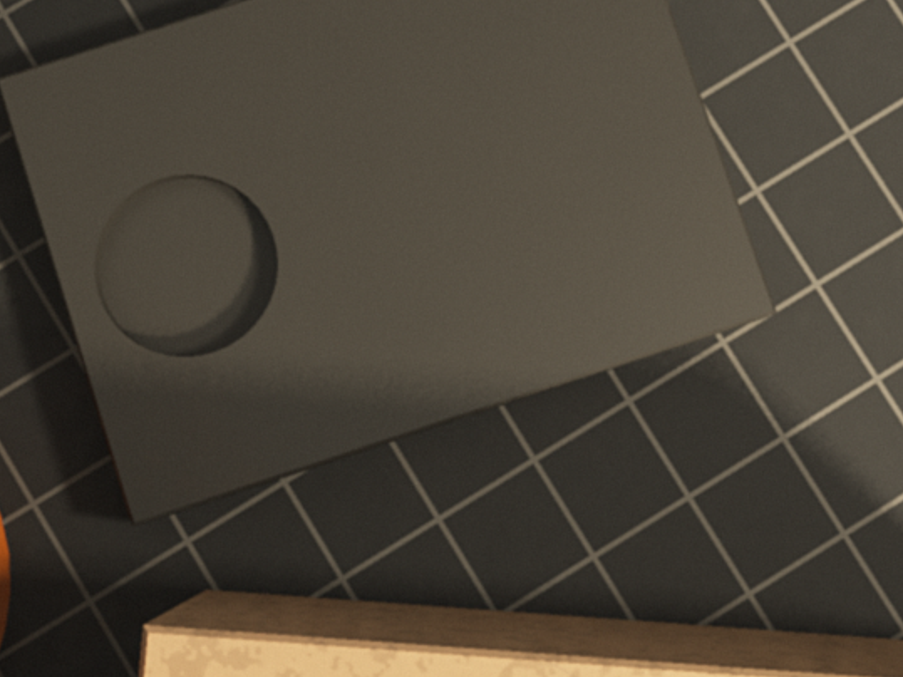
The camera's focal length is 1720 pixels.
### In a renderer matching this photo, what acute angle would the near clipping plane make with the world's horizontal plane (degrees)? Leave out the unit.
4

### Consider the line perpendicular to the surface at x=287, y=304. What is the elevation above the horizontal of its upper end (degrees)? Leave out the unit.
90

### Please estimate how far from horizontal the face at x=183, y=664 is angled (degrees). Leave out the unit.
0

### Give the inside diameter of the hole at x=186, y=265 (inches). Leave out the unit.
1.1

